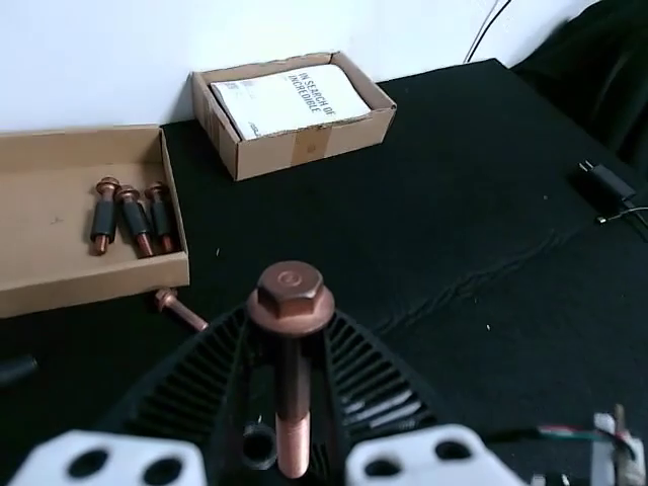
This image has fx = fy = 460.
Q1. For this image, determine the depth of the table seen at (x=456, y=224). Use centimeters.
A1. Around 46.3 centimeters.

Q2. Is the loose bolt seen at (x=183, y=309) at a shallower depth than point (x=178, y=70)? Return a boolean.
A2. true

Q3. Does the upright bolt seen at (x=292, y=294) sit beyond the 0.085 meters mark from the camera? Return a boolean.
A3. true

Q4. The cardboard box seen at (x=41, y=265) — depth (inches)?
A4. The depth is 13.4 inches.

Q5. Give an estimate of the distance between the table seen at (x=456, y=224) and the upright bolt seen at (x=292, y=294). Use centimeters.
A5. Approximately 38.2 centimeters.

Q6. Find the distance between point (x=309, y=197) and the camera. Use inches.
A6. Around 17.6 inches.

